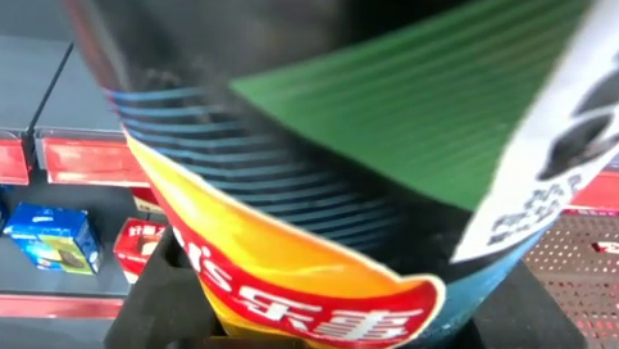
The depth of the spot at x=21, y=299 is 622 millimeters.
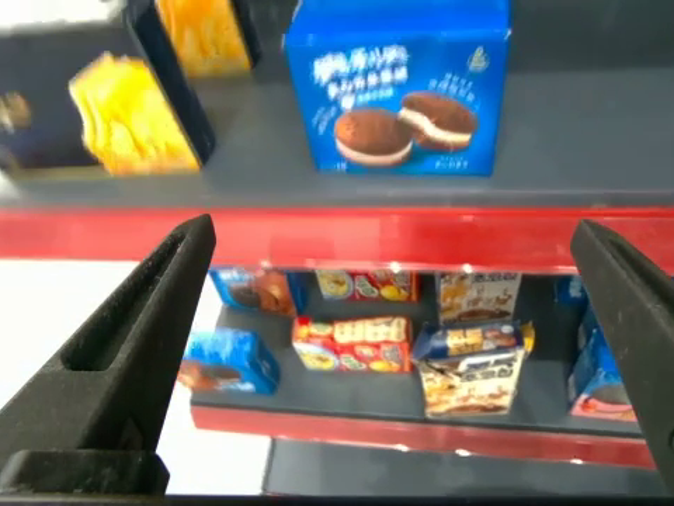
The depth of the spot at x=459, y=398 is 527 millimeters.
